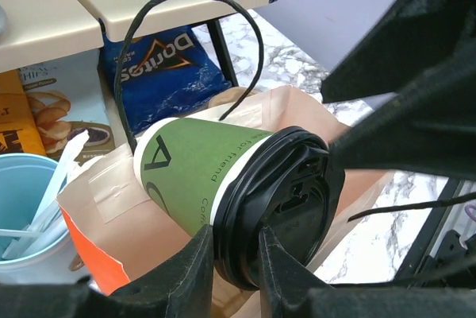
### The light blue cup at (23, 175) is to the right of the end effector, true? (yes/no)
no

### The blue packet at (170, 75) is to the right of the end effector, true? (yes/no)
no

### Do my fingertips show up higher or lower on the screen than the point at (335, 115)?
lower

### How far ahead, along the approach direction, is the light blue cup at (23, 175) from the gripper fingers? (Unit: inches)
5.0 inches

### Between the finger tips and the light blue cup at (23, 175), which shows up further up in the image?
the light blue cup at (23, 175)

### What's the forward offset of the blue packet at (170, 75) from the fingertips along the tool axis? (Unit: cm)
37.2 centimetres

